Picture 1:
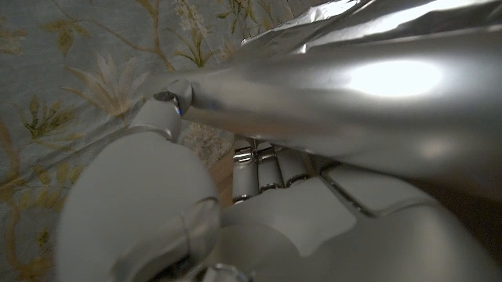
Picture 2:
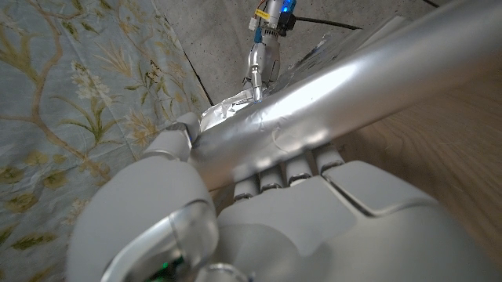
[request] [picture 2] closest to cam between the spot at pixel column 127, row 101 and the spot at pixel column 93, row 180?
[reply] The spot at pixel column 93, row 180.
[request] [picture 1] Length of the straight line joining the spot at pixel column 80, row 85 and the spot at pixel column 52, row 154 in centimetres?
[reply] 10.9 centimetres.
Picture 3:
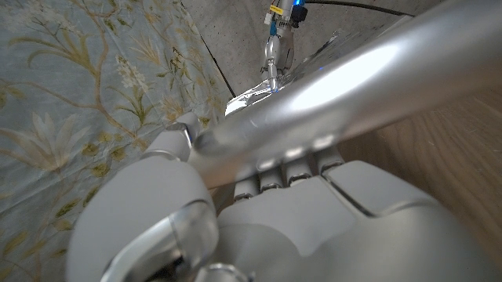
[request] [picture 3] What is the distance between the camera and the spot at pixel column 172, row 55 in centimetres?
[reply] 65.4 centimetres.
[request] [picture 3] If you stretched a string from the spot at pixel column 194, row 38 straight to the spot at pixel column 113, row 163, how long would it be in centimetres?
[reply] 63.0 centimetres.
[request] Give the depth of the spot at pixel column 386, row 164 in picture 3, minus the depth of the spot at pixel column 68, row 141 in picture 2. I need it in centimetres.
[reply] -14.9 centimetres.
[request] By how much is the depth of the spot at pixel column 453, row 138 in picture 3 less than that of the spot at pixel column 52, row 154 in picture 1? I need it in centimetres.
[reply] 8.8 centimetres.
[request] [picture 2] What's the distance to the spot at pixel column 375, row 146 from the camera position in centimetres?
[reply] 26.1 centimetres.
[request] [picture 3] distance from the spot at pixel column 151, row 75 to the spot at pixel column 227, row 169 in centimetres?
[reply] 57.1 centimetres.
